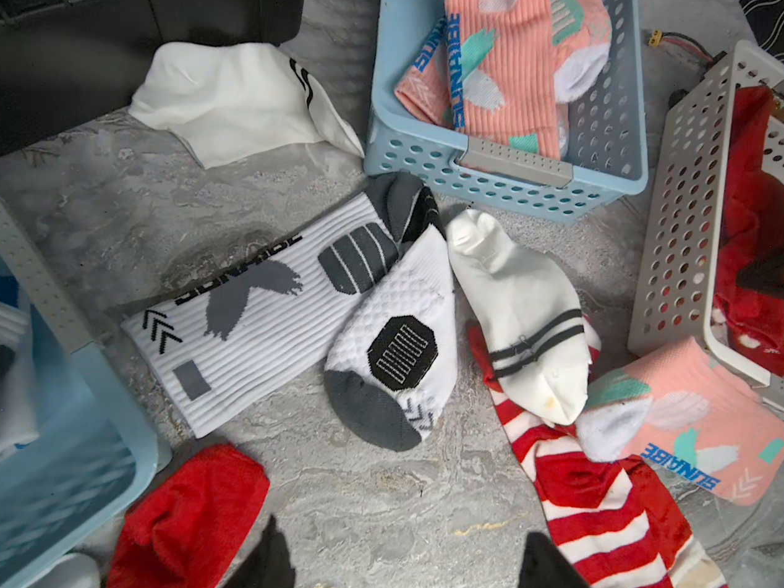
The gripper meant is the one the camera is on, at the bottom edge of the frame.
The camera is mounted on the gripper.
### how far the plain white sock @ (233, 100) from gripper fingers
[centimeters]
~32.2cm

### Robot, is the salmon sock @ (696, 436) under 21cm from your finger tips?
no

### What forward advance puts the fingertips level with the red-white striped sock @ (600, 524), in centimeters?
~15.4cm

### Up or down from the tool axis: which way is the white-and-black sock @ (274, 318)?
down

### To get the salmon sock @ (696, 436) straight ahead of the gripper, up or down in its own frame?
down

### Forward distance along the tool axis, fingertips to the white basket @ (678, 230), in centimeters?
~29.2cm

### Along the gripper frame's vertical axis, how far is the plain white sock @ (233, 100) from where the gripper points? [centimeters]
8.8cm up

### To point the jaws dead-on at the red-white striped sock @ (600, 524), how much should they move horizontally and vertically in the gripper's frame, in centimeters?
14.6cm to the right / 18.1cm down

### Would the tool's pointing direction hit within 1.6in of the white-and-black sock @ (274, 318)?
no

